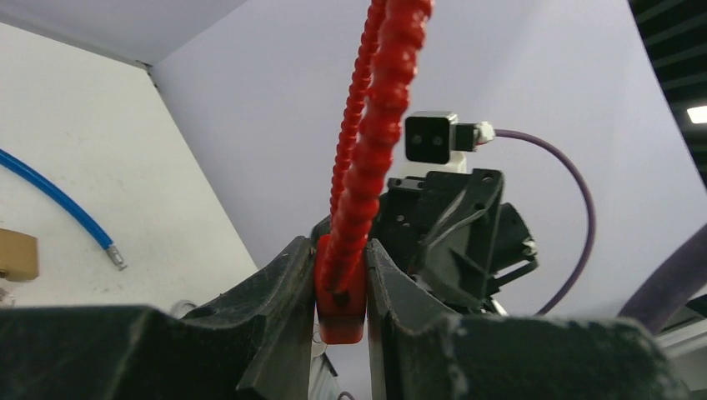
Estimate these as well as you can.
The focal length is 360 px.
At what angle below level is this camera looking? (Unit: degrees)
10 degrees
